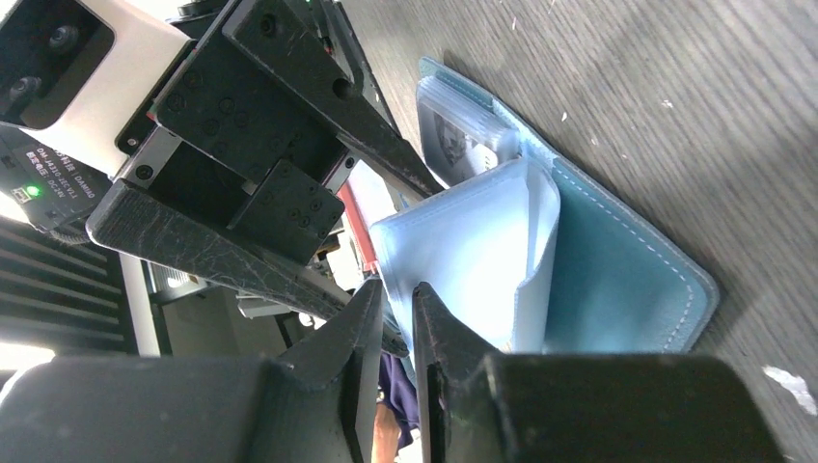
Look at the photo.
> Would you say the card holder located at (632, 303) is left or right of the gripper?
Right
